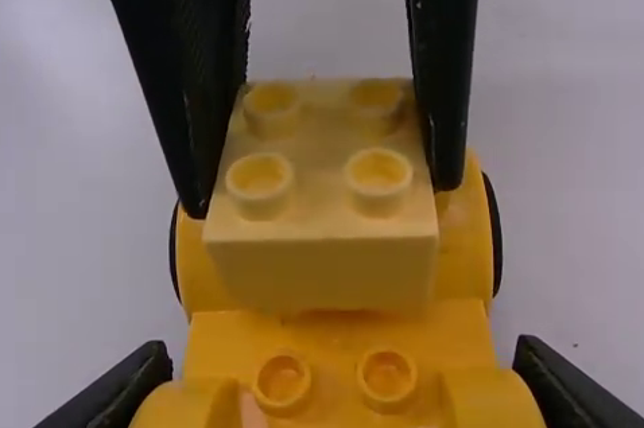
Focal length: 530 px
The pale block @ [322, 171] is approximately 0.033 metres in width.
